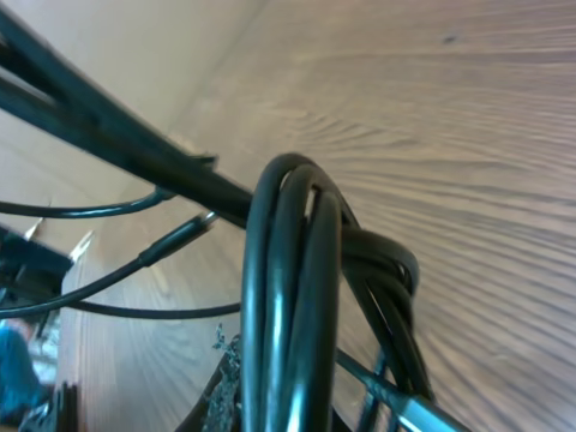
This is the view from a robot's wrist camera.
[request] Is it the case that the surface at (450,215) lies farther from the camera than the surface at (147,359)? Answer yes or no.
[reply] No
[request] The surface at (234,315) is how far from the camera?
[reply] The camera is 37.5 centimetres from the surface at (234,315).
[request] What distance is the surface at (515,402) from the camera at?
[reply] About 19.3 centimetres from the camera.
